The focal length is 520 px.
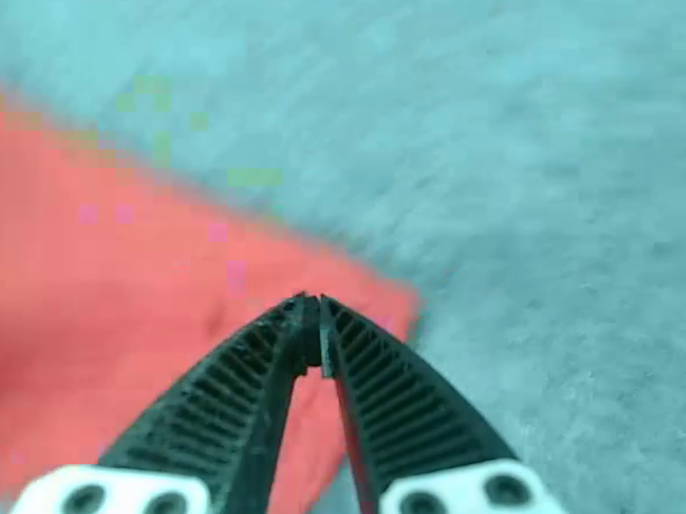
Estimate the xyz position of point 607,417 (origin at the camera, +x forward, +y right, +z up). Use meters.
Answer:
(0.225, 0.111, -0.067)

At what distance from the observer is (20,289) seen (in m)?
0.202

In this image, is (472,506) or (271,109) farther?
(271,109)

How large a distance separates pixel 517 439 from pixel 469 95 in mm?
144

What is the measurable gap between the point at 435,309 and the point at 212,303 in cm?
9.0

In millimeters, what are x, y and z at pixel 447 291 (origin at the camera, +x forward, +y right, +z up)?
(218, 43, -14)

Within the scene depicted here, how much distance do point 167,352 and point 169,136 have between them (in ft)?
0.281

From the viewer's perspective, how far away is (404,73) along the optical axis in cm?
21.6

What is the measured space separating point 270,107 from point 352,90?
3.4 cm

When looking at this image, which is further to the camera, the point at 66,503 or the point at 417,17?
the point at 417,17

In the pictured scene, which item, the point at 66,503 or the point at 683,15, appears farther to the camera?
the point at 683,15

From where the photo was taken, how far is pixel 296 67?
8.33 inches

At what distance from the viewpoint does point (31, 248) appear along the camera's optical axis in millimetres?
203

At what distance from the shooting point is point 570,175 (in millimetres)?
223

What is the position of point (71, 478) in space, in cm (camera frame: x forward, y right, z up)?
(7.7, -4.0, -3.3)

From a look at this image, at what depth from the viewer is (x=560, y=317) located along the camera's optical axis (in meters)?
0.224

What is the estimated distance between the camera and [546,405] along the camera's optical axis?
22.3 centimetres

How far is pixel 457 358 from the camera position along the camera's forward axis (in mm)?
219

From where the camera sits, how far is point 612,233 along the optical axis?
8.87 inches

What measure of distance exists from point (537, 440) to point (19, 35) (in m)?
0.262

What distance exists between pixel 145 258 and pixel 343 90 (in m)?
0.104
